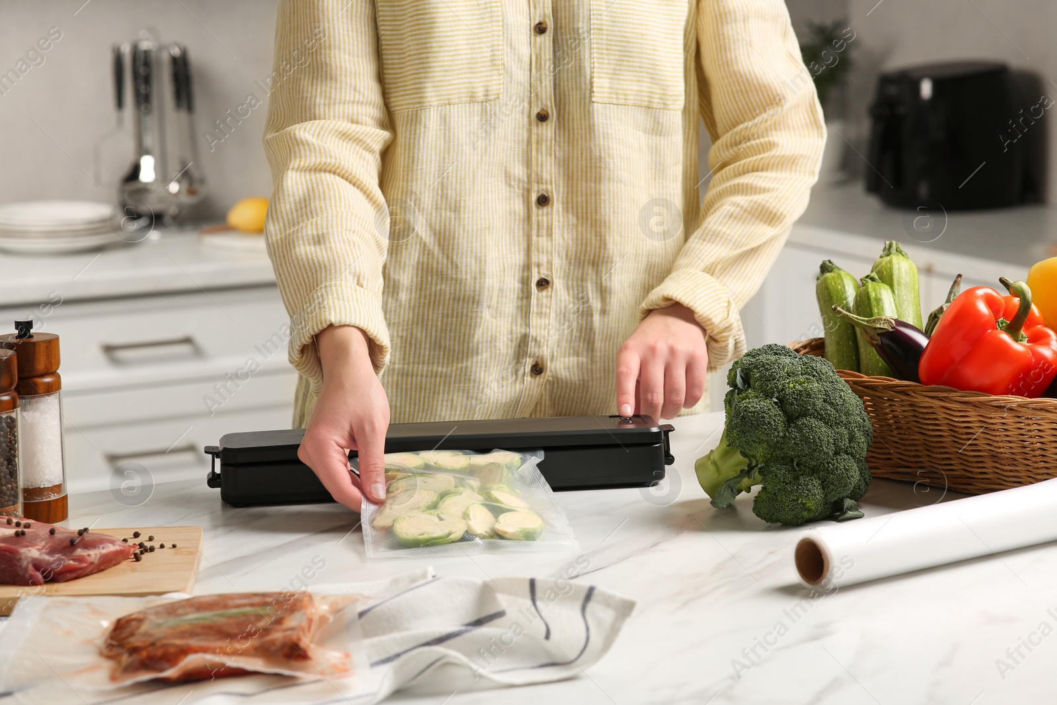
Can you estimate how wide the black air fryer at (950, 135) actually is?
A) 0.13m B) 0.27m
B)
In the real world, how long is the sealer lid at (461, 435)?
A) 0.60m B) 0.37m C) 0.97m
B)
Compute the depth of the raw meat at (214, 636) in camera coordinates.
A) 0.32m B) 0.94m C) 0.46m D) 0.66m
B)
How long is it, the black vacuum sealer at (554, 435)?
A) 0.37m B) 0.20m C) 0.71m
A)
